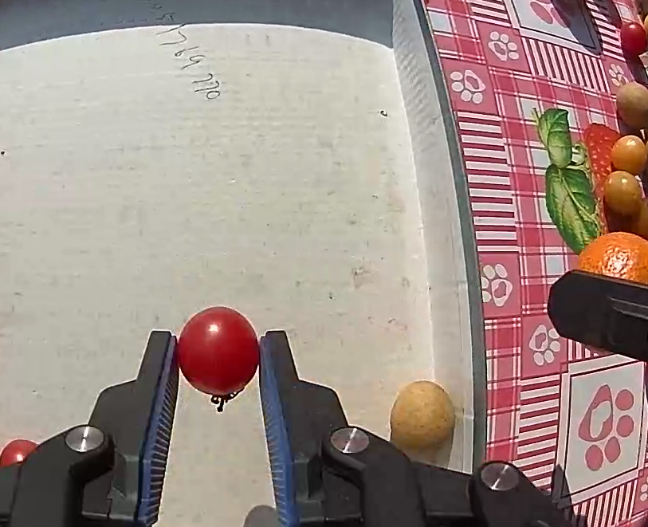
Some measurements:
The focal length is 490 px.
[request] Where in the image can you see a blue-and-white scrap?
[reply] No blue-and-white scrap in view, so I can't say.
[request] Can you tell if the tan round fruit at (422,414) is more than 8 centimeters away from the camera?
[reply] Yep
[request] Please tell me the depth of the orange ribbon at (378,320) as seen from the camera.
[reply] I can't answer that: there isn't an orange ribbon in the photo.
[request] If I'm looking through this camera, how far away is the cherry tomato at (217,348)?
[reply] Roughly 11.1 centimeters from the viewpoint.
